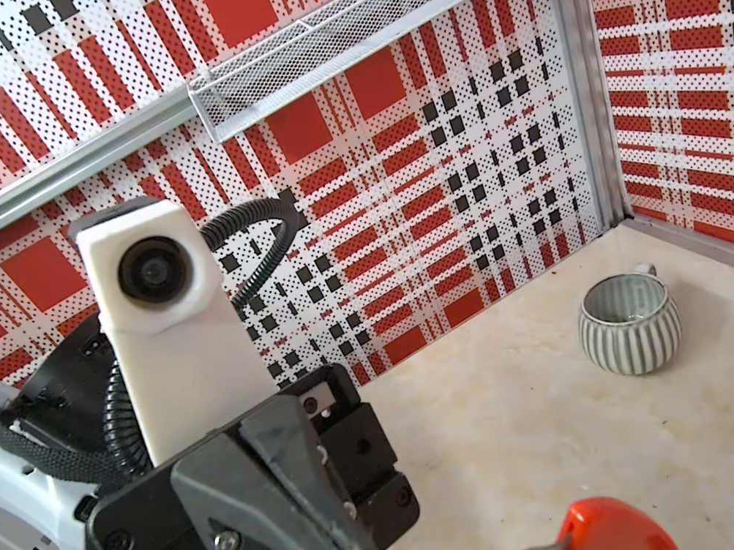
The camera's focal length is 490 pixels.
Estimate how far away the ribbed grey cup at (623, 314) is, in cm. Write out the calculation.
True size ≈ 10.8 cm
Opposite edges: (609, 277), (647, 372)
Size in the image = √((647 − 609)² + (372 − 277)²) = 102 px
Depth = focal length × true size ÷ size in the image = 490 × 10.8 ÷ 102 = 51.9 cm
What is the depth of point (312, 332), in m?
0.759
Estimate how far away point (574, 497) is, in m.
0.470
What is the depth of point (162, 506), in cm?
15.5
